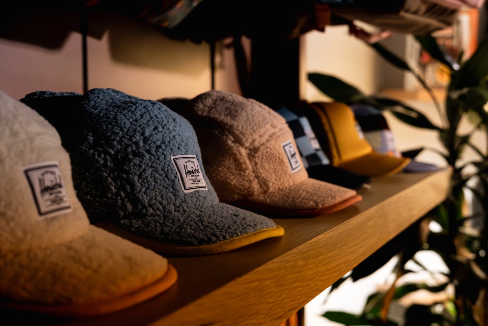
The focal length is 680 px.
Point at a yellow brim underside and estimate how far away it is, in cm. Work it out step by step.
Location: (196, 248)
Endpoints: (96, 225), (284, 233)
Size in pixels = sqrt((284 - 96)^2 + (233 - 225)^2) = 188 px
Physical size ≈ 17.5 cm
Depth = focal length * physical size / size in pixels = 680 * 17.5 / 188 = 63.3 cm
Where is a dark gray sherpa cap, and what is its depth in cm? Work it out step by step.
Location: (146, 174)
Endpoints: (34, 92), (239, 247)
Size in pixels = sqrt((239 - 34)^2 + (247 - 92)^2) = 257 px
Physical size ≈ 24.5 cm
Depth = focal length * physical size / size in pixels = 680 * 24.5 / 257 = 64.8 cm
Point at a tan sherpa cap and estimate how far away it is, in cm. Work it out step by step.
Location: (257, 158)
Endpoints: (189, 102), (332, 212)
Size in pixels = sqrt((332 - 189)^2 + (212 - 102)^2) = 180 px
Physical size ≈ 21.5 cm
Depth = focal length * physical size / size in pixels = 680 * 21.5 / 180 = 81.2 cm
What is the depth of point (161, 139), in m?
0.66
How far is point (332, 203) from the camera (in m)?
0.81
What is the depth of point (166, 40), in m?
1.04
